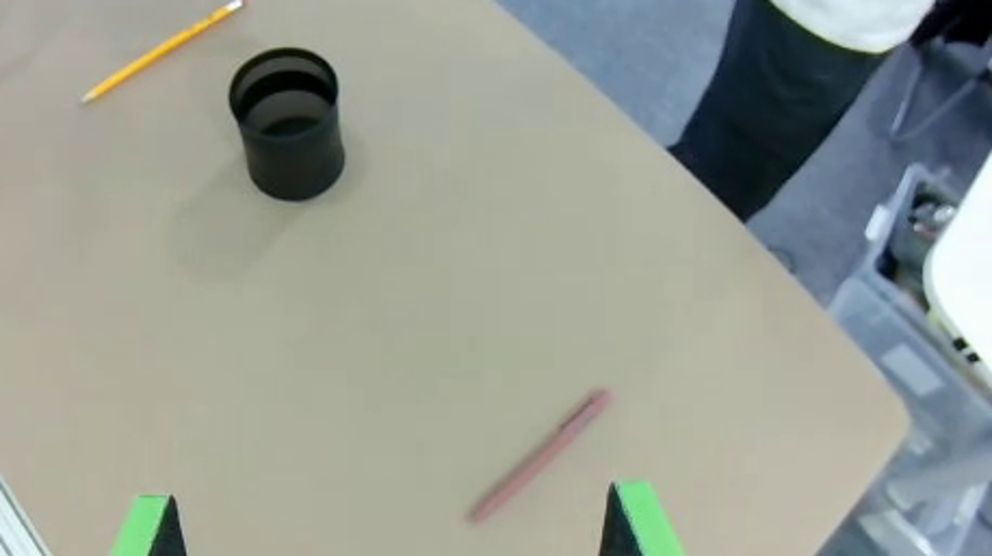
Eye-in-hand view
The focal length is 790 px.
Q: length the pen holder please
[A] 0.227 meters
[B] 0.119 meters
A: B
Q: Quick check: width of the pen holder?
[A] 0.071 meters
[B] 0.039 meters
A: A
